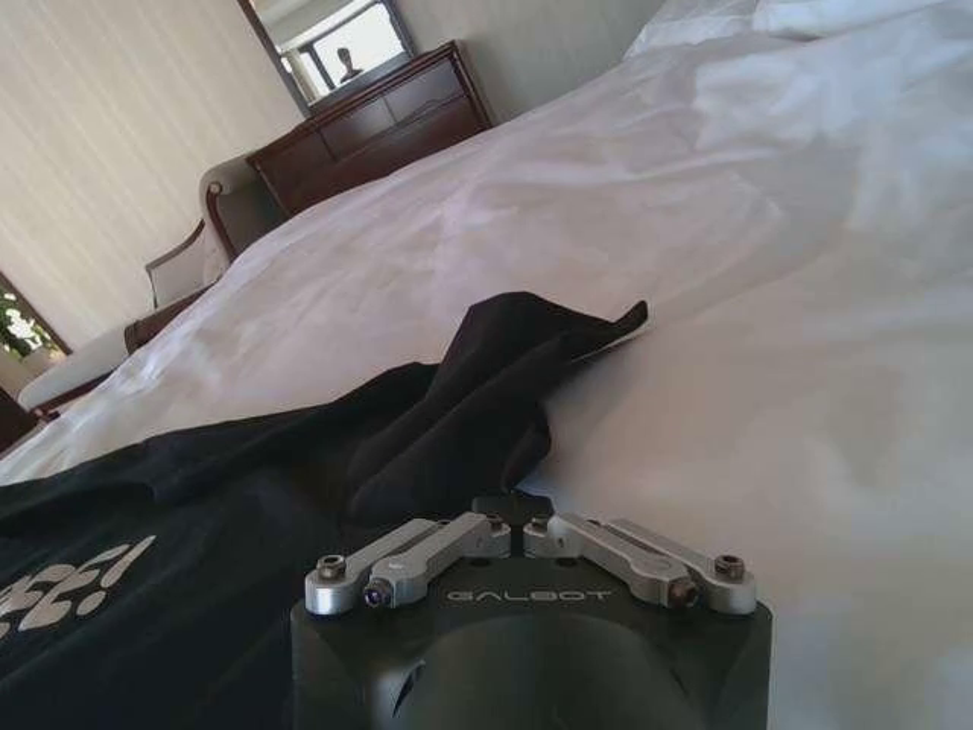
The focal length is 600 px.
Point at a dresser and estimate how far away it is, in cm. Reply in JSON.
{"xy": [423, 107], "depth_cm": 277.8}
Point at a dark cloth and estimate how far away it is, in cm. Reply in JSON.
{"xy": [157, 561], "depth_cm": 30.6}
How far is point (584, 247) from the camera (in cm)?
46.0
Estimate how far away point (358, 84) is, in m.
3.162
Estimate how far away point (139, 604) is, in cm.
27.3
